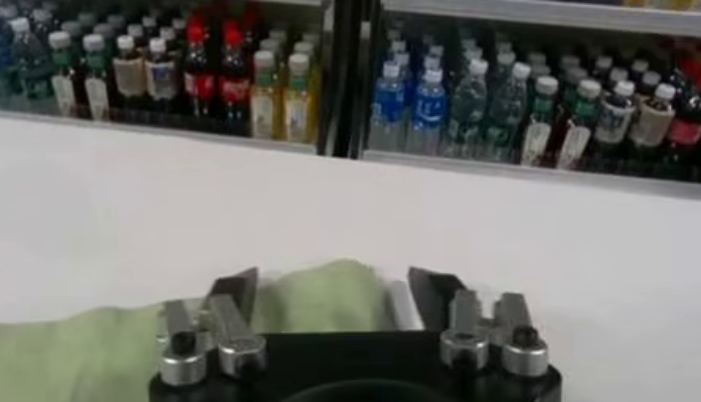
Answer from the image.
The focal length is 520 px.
distance camera the green cloth at (x=52, y=368)
(in cm)
=> 18.5 centimeters
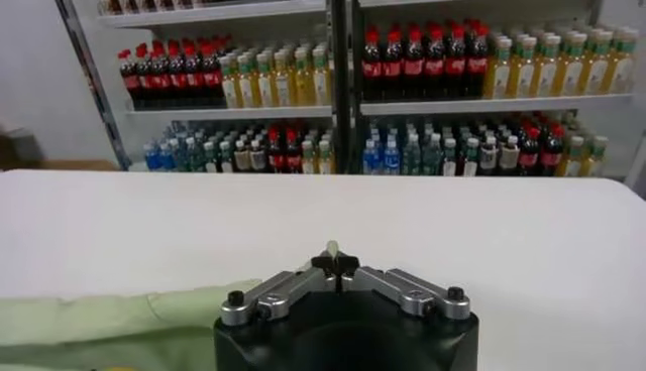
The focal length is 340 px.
distance camera the spot at (x=588, y=126)
(in cm)
=> 134.5 centimeters
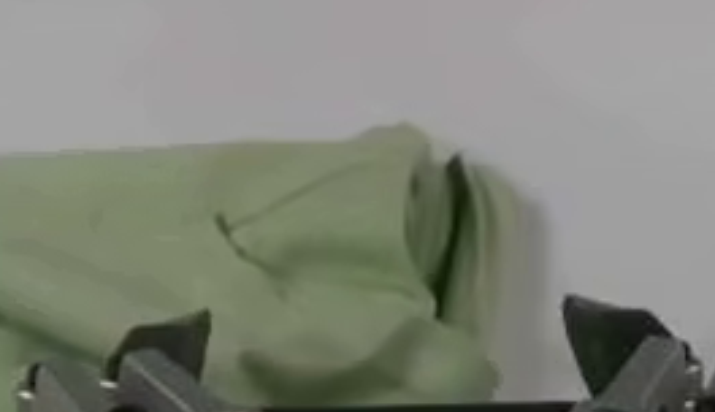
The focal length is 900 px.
distance camera the spot at (x=345, y=25)
(in cm)
=> 47.3 centimeters
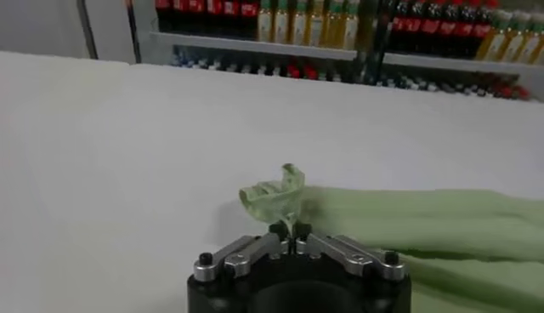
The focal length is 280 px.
distance camera the spot at (x=418, y=16)
(in cm)
=> 115.7 centimeters
